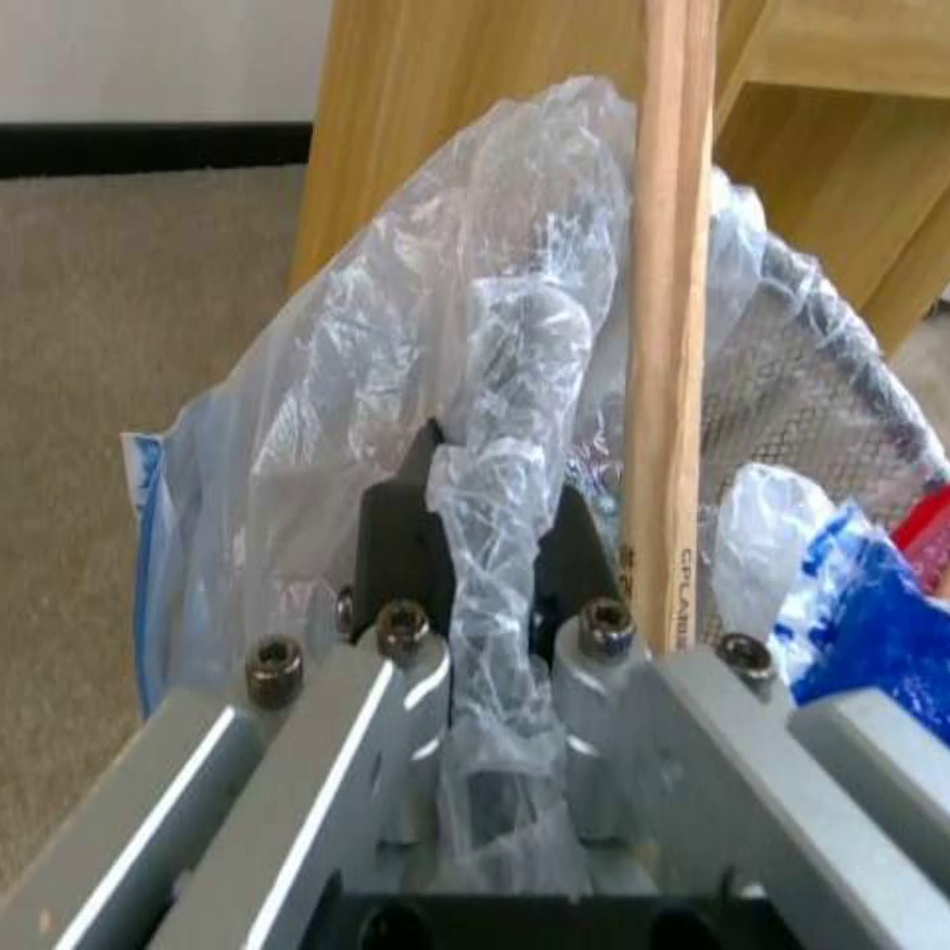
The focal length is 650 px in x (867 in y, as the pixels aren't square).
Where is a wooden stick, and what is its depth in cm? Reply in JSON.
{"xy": [674, 120], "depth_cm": 12.1}
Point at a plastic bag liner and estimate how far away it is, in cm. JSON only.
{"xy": [471, 312], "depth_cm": 13.1}
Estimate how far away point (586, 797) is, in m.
0.096
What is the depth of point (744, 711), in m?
0.076
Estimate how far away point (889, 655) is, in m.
0.131
